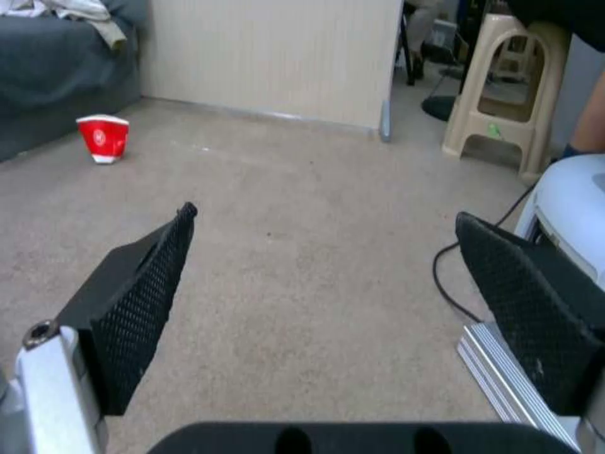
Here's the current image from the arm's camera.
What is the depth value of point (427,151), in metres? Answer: 1.302 m
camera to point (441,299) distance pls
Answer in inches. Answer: 25.0 in
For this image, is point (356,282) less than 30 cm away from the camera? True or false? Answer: False
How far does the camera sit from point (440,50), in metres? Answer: 3.244 m
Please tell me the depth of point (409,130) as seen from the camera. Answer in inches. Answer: 58.7 in
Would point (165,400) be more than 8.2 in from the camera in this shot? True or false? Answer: True
